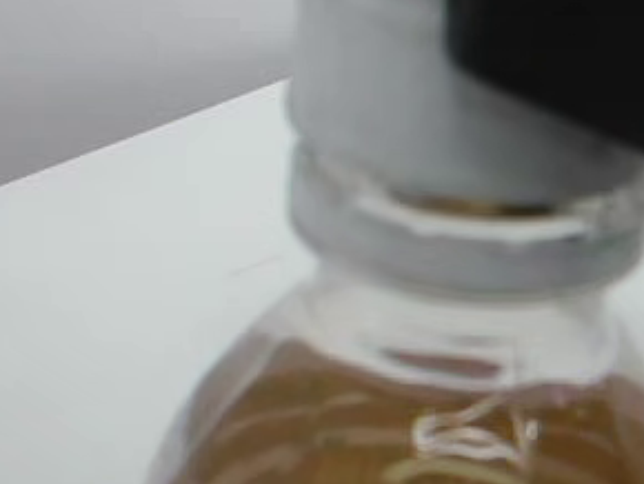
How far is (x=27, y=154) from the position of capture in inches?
24.69

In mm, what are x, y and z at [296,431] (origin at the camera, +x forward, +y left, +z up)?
(95, 2, -17)

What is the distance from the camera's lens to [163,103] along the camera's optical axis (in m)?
0.683

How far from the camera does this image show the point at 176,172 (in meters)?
0.571

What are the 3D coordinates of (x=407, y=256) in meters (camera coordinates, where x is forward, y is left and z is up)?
(0.089, -0.007, -0.001)

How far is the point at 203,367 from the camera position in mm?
415

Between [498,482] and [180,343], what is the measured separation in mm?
346

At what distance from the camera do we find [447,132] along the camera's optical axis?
83 millimetres

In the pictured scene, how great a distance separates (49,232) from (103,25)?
171 millimetres

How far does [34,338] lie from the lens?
42.8 centimetres

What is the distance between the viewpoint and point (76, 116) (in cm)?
64.1

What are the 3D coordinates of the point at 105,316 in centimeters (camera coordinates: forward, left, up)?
(44.4, 8.6, -3.0)

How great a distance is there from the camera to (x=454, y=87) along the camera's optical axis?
0.271 ft

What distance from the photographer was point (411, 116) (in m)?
0.084
